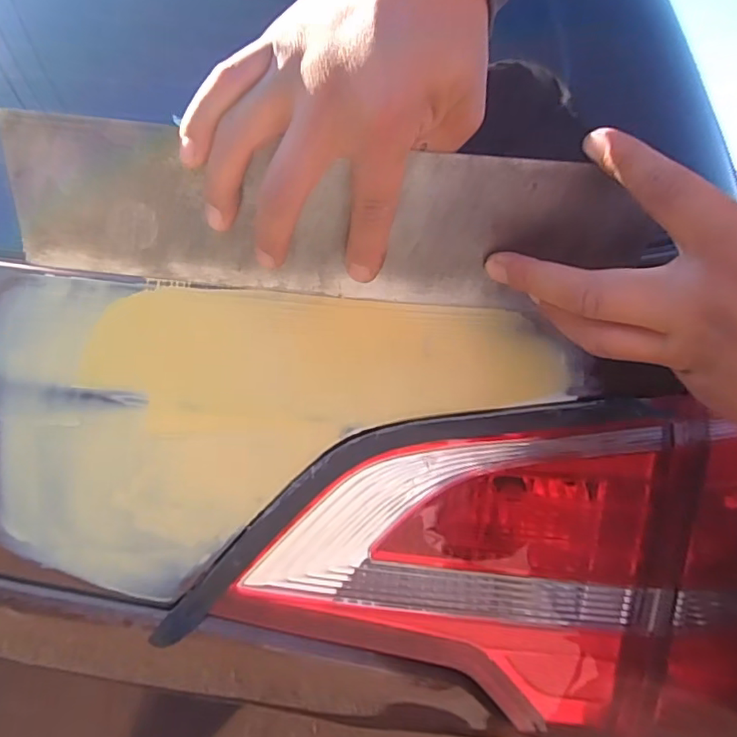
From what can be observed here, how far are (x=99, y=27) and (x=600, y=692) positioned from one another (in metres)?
0.745

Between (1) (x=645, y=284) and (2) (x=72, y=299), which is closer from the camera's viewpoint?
(1) (x=645, y=284)

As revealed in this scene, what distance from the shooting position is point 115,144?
23.5cm

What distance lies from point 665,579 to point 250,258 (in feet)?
0.985

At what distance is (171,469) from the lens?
295 millimetres

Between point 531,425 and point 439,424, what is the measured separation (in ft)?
0.168

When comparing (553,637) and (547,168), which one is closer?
(547,168)

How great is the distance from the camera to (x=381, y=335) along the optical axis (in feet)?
1.005

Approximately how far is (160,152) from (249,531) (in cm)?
21.0

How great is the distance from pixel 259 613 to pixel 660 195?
0.290 meters

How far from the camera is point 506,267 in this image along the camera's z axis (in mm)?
282

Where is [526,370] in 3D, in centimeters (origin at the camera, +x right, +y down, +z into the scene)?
(8.6, -0.2, 32.2)

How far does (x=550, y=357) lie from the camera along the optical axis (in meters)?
0.323

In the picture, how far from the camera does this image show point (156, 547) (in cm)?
30.3

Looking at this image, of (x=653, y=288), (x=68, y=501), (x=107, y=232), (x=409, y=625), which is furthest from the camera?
(x=409, y=625)

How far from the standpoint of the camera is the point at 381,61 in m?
0.207

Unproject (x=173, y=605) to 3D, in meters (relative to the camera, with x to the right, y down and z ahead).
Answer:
(-0.112, 0.132, 0.308)

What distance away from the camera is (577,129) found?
1.530 feet

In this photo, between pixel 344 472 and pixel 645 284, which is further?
pixel 344 472

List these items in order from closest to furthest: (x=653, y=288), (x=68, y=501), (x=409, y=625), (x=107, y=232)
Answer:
(x=653, y=288) → (x=107, y=232) → (x=68, y=501) → (x=409, y=625)

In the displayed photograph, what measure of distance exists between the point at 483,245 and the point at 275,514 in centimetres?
18.5

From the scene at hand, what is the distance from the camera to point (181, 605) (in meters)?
0.308

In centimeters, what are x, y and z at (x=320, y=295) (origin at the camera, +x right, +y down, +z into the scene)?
(-2.9, -4.3, 29.7)
